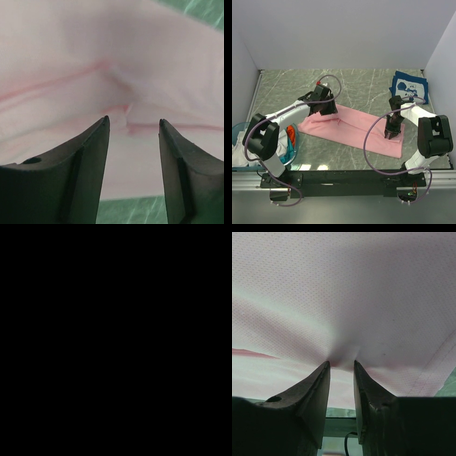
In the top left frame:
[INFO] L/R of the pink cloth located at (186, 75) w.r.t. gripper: right
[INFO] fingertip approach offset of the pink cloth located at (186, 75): 0.10 meters
